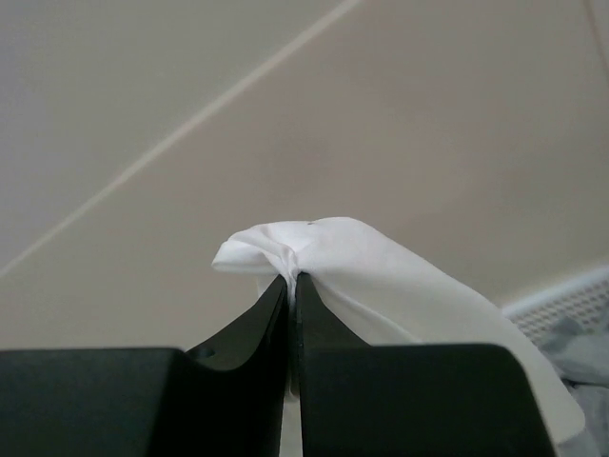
How distant is the surface at (418, 198) from the white fabric @ (371, 271)? (Unit: centimetres) Reply in plain English. Close to 32.0 cm.
Does the surface at (68, 87) fall at a range of less than 60 cm from the camera? True or false? true
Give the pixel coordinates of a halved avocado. I don't see a halved avocado.
